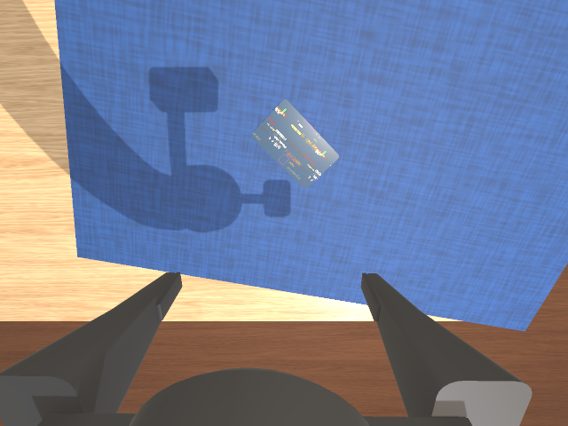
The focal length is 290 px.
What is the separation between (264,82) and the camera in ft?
0.96

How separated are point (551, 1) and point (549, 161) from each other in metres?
0.15

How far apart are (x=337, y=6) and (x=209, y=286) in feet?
1.14

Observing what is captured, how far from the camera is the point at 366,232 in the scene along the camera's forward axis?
350 mm

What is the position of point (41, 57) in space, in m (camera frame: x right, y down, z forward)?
(-0.246, -0.158, 0.291)

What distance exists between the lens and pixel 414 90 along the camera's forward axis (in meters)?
0.29

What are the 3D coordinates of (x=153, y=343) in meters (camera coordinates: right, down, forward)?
(-0.708, 0.704, 1.553)

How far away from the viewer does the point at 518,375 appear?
1585 millimetres

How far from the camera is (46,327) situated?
152.8 centimetres

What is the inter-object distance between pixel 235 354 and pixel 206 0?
1.64 meters

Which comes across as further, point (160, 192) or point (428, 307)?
point (428, 307)

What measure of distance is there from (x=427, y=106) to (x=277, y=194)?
0.603 ft

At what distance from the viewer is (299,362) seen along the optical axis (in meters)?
1.58

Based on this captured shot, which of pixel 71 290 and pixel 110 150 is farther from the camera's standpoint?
pixel 71 290

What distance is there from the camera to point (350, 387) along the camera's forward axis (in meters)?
1.64

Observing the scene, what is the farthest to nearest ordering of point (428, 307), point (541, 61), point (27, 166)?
point (428, 307), point (27, 166), point (541, 61)

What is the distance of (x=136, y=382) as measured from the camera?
166.6 centimetres

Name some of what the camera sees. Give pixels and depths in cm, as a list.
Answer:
- card (295, 145): 31.4 cm
